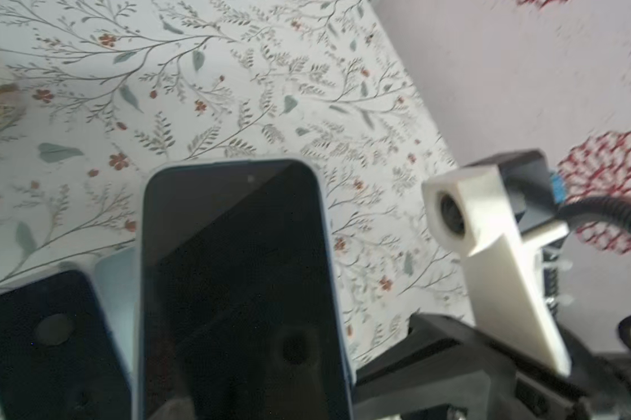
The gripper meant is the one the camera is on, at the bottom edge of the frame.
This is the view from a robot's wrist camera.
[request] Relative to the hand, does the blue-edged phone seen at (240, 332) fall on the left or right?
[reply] Left
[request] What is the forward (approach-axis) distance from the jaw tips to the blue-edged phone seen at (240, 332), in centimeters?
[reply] Approximately 4.2cm
